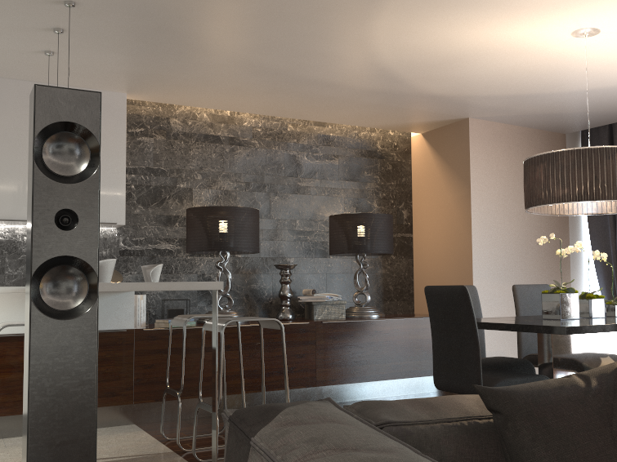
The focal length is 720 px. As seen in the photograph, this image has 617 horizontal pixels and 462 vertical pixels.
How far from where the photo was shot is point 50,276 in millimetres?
1123

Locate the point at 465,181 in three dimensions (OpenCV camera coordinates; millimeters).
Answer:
(1440, -455, 6491)

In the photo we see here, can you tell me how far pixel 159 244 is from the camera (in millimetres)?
6183

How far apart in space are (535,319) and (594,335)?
353 millimetres

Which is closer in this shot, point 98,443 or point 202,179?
point 98,443

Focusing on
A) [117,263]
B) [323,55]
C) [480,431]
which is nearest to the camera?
[480,431]

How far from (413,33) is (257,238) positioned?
7.70ft

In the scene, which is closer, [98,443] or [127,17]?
[127,17]

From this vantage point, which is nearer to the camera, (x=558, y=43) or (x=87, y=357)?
(x=87, y=357)

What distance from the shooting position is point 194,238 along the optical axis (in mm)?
5854

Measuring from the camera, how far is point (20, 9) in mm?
4121

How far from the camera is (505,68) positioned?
16.4 feet

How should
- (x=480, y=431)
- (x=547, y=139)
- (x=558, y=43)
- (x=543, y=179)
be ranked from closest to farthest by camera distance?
1. (x=480, y=431)
2. (x=543, y=179)
3. (x=558, y=43)
4. (x=547, y=139)

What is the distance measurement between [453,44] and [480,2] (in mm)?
676

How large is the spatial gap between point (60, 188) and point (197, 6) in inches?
123

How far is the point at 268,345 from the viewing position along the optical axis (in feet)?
18.9

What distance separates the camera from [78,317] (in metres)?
1.12

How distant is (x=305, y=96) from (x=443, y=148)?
167cm

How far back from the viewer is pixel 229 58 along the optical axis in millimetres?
4894

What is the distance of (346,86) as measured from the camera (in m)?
5.53

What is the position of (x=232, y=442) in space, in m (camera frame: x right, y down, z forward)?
(-0.16, 0.46, 1.57)

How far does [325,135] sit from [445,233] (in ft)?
4.85

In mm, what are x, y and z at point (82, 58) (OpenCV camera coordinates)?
(-1481, -1142, 4956)
